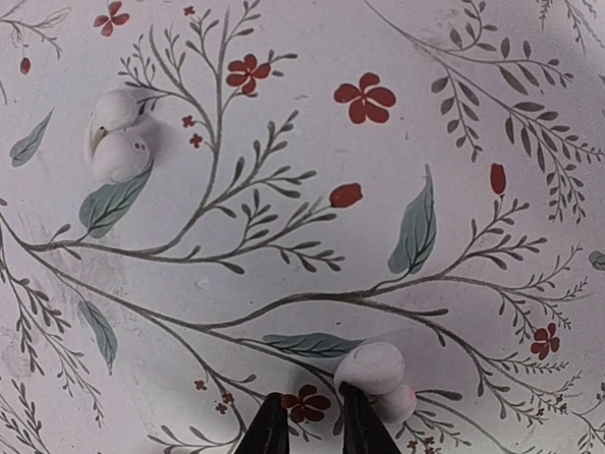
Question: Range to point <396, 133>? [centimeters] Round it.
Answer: The depth is 10 cm.

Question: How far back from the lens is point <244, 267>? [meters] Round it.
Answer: Somewhere near 0.10 m.

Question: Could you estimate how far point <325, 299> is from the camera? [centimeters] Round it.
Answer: Around 10 cm.

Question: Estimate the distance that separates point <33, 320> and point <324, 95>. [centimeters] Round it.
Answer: About 13 cm, straight-line.

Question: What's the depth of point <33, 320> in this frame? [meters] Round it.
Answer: Its depth is about 0.10 m.

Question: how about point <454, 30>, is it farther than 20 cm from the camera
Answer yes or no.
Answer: No.

